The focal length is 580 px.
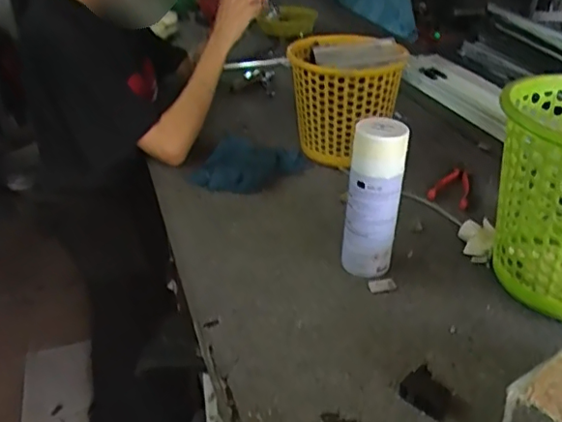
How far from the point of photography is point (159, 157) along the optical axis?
1039mm

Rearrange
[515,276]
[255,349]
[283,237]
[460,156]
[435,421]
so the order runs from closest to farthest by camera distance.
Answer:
1. [435,421]
2. [255,349]
3. [515,276]
4. [283,237]
5. [460,156]

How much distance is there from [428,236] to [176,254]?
0.379m

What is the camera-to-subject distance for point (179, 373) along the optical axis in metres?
1.865

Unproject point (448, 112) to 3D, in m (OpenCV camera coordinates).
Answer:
(0.390, -0.229, 1.338)

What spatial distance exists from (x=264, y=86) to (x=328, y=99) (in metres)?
0.506

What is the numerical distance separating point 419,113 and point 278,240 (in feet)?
1.958

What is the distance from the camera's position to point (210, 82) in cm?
106.0

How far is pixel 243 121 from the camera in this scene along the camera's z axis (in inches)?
47.25

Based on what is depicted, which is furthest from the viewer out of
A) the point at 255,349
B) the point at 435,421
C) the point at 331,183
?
the point at 331,183

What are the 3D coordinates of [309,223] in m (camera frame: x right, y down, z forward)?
(0.043, 0.019, 0.898)

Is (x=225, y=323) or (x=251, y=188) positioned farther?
(x=251, y=188)

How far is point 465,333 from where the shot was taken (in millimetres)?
703

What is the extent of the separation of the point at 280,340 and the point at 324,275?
146 millimetres

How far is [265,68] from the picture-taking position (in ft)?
5.010

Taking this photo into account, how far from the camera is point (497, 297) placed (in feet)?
2.499

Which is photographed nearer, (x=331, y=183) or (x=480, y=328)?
(x=480, y=328)

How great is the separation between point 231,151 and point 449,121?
53.9cm

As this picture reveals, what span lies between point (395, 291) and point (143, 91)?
752 mm

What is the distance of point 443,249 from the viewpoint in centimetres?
85.0

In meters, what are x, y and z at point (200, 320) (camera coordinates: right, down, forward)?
(-0.098, 0.134, 0.717)

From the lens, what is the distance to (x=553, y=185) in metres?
0.615

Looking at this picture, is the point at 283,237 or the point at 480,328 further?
the point at 283,237
